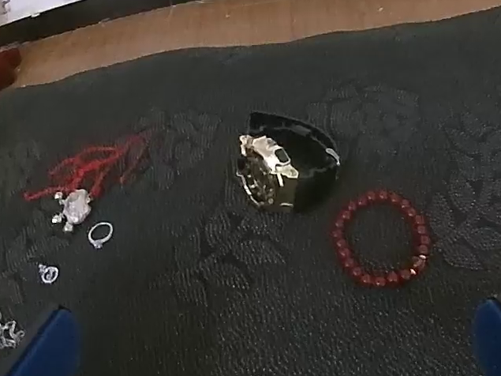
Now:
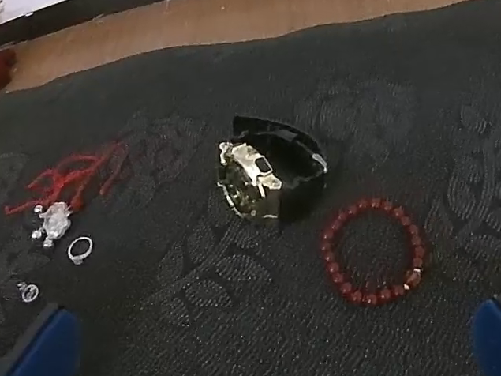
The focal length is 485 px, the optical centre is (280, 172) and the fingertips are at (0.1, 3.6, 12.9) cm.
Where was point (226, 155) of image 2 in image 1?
[247, 146]
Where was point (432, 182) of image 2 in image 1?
[435, 179]
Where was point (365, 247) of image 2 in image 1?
[374, 235]
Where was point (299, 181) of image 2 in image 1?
[314, 172]
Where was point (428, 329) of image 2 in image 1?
[432, 310]
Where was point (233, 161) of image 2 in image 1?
[253, 152]
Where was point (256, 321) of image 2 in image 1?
[271, 301]
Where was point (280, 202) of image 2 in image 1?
[296, 191]
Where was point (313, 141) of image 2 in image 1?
[326, 137]
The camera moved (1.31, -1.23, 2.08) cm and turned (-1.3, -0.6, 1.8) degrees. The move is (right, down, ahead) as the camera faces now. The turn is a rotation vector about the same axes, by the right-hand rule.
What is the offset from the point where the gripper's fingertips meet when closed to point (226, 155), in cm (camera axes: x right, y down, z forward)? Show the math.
Same point in image 1: (247, 146)
Lens distortion: small
With the camera's turn undone = (247, 146) rotated by (1.3, 0.6, -1.8) degrees = (251, 136)
Shift in x = 251 - 226 = 25 px
Pixels from centre = 251 - 280 = -29 px
Depth = (focal length * move right - pixels from centre * move ahead) / shift = (485 * 1.31 - (-29) * 2.08) / 25 = (635.35 - (-60.32)) / 25 = 695.67 / 25 = 27.8 cm
Right of the camera = (x - centre x) * depth / focal length = (226 - 280) * 27.8 / 485 = -3.1 cm
Down from the camera = (y - centre y) * depth / focal length = (155 - 172) * 27.8 / 485 = -1.0 cm
Offset = (right, down, depth) - fingertips = (-3.1, -1.0, 27.8) - (0.1, 3.6, 12.9) = (-3.2, -4.6, 14.9) cm
If I closed now, would that point be between the fingertips? no
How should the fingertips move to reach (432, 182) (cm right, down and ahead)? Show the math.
Same point in image 1: (435, 179)
Lens distortion: small
With the camera's turn undone = (435, 179) rotated by (1.3, 0.6, -1.8) degrees = (441, 163)
Shift in y = 163 - 182 = -19 px
Pixels from centre = 163 - 172 = -9 px
Depth = (focal length * move down - pixels from centre * move ahead) / shift = (485 * (-1.23) - (-9) * 2.08) / (-19) = (-596.55 - (-18.72)) / (-19) = -577.83 / (-19) = 30.4 cm
Right of the camera: about 9.9 cm
Down from the camera: about 0.7 cm
Offset = (right, down, depth) - fingertips = (9.9, 0.7, 30.4) - (0.1, 3.6, 12.9) = (9.8, -2.9, 17.5) cm
If I closed now, would that point be between the fingertips? no
